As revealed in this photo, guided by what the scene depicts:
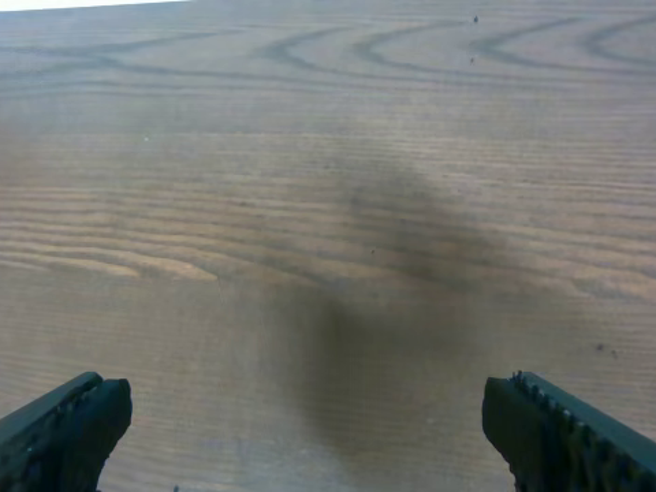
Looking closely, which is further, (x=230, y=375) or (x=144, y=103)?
(x=144, y=103)

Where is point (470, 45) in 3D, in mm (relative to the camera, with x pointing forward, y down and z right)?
(422, -188, 134)

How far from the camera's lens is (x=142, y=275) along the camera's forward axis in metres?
0.322

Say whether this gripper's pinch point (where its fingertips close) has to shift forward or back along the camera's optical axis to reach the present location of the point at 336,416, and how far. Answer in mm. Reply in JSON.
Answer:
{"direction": "forward", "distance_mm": 168}

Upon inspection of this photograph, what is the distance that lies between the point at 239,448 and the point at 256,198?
0.598 feet

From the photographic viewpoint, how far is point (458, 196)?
336 mm

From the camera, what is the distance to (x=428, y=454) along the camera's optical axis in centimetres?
24.9

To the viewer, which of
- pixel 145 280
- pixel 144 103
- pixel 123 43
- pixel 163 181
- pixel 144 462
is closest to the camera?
pixel 144 462

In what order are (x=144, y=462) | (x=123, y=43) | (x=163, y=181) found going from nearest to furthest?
1. (x=144, y=462)
2. (x=163, y=181)
3. (x=123, y=43)

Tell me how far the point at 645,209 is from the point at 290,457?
0.291 m

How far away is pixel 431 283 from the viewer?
0.991 ft

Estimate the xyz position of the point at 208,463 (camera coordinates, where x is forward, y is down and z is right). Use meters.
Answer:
(0.254, 0.127, -0.070)

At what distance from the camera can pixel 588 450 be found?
71 mm

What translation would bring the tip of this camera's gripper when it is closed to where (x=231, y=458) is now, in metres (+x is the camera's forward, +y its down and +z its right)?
(0.160, 0.090, -0.051)

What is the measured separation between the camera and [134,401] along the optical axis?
0.276 meters

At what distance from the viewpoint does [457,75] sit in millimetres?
403

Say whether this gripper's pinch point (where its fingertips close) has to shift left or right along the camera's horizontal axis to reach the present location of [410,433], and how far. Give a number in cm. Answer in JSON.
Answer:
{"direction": "right", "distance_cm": 5.2}

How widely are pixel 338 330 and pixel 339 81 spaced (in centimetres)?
24.2

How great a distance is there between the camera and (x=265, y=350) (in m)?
0.287

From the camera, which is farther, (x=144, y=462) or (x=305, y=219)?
(x=305, y=219)

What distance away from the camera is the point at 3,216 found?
363 millimetres

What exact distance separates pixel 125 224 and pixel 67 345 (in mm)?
100

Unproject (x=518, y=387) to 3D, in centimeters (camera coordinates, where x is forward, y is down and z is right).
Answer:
(9.3, 2.9, 3.9)

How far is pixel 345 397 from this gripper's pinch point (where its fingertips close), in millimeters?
183

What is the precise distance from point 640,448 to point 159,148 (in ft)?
1.298

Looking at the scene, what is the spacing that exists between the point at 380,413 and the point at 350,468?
3.5 cm

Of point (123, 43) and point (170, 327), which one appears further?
point (123, 43)
